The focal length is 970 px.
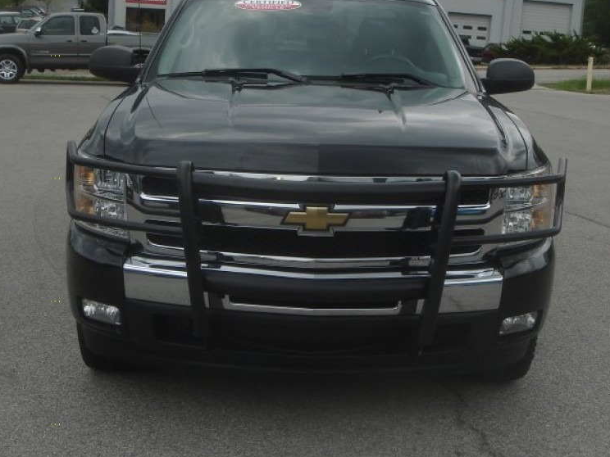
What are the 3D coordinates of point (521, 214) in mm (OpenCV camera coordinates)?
(844, -53, 3791)

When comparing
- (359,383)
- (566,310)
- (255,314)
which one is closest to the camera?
(255,314)

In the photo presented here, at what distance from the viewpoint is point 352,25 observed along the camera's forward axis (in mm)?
5186

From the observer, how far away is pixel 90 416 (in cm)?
389

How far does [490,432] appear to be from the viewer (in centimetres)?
385

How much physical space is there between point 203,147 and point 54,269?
296 cm

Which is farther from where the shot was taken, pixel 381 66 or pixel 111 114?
pixel 381 66

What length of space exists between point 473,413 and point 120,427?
1438mm

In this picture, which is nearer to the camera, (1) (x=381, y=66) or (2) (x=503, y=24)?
(1) (x=381, y=66)

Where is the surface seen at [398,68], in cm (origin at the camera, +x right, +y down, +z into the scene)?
(48, -82, 496)

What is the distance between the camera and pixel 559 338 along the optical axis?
509 cm

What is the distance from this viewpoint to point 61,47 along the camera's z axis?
2564cm

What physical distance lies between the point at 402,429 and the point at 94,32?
77.5ft

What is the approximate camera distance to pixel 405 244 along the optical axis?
356 centimetres

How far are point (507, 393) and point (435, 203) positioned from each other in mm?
1195

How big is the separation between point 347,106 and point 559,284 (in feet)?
8.78

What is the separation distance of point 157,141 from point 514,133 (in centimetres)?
147

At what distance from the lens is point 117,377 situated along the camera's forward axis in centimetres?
429

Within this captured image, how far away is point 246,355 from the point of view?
11.9 feet

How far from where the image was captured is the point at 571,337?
512 centimetres

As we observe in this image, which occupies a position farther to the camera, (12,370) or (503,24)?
(503,24)

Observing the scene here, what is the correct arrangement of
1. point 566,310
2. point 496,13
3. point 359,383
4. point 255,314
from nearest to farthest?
point 255,314 < point 359,383 < point 566,310 < point 496,13

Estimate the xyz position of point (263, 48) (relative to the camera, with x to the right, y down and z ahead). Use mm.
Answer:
(-213, -924, 4984)
